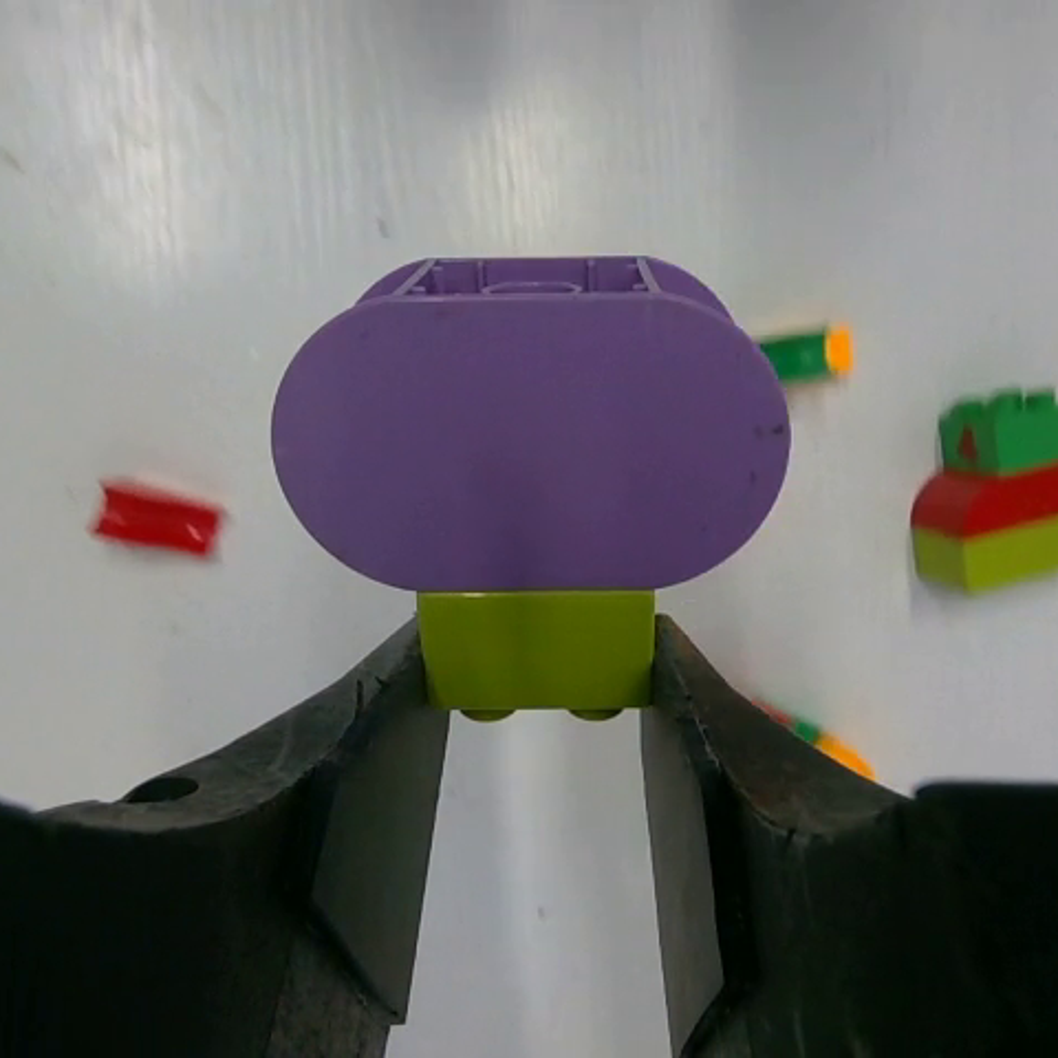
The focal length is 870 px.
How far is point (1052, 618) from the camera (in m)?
0.332
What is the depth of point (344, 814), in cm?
8.1
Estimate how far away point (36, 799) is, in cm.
27.7
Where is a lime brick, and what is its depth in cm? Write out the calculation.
Pixel: (501, 651)
Edges: (424, 654), (653, 654)
Apparent size = 653 - 424 = 229 px
Real size: about 3.2 cm
Distance from the camera = focal length * real size / apparent size = 870 * 3.2 / 229 = 12.2 cm
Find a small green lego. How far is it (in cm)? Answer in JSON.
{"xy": [1015, 430], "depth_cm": 28.4}
